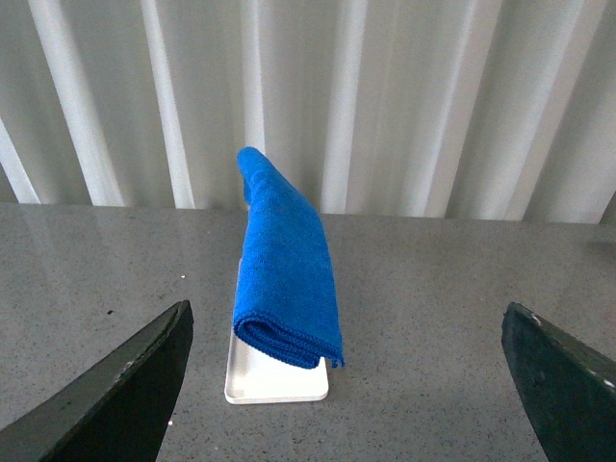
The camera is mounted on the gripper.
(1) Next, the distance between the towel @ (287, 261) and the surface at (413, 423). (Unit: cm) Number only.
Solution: 20.4
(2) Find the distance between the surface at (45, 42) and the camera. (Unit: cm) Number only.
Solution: 56.1
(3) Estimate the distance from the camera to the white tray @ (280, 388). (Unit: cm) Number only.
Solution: 39.5
